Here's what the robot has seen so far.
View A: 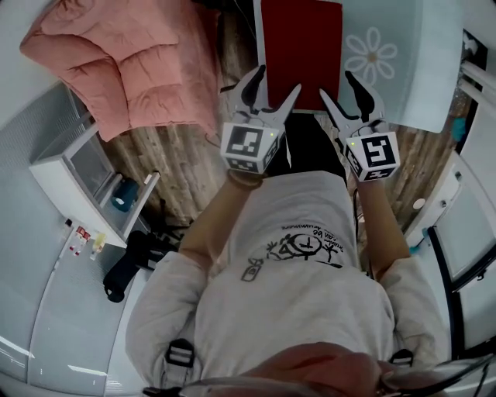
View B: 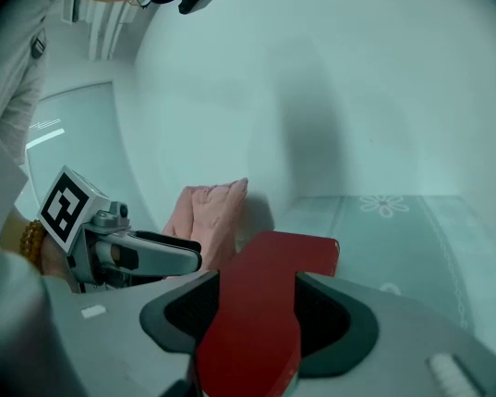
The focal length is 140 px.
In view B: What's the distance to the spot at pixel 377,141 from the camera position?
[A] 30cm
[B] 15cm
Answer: [A]
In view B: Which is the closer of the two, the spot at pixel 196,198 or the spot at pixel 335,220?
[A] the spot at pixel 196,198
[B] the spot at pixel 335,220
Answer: [B]
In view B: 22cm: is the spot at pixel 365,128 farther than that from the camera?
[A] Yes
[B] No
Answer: [A]
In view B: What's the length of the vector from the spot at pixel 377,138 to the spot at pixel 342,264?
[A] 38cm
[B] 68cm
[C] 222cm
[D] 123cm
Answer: [A]
